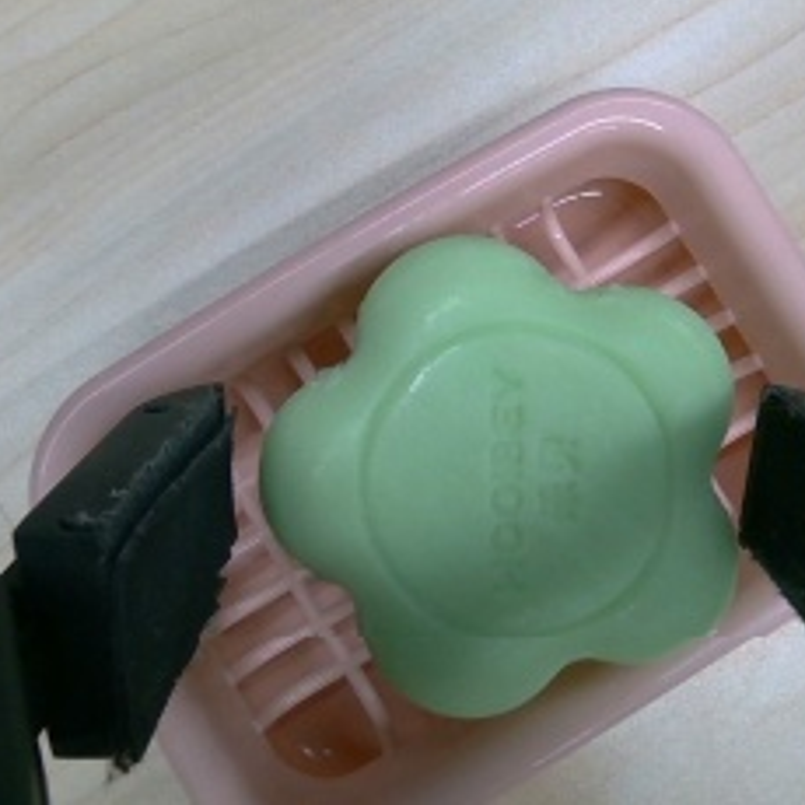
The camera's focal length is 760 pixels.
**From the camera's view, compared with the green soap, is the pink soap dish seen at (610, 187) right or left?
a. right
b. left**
a

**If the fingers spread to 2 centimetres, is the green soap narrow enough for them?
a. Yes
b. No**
b

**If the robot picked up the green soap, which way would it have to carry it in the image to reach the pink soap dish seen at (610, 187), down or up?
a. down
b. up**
b

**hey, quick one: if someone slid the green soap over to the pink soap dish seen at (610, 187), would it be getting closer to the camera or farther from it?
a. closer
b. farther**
b

